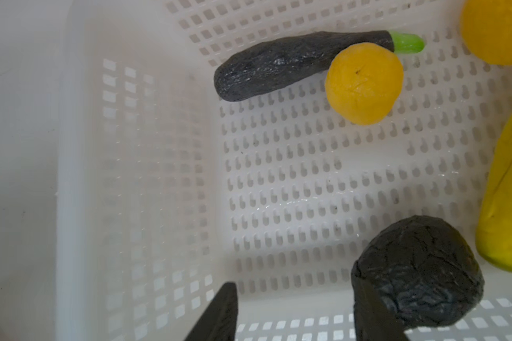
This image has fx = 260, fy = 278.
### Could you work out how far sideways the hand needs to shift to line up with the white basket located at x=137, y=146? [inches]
Left 4.1 inches

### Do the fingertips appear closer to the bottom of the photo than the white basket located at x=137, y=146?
Yes

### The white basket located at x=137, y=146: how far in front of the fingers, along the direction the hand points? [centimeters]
9.7 centimeters

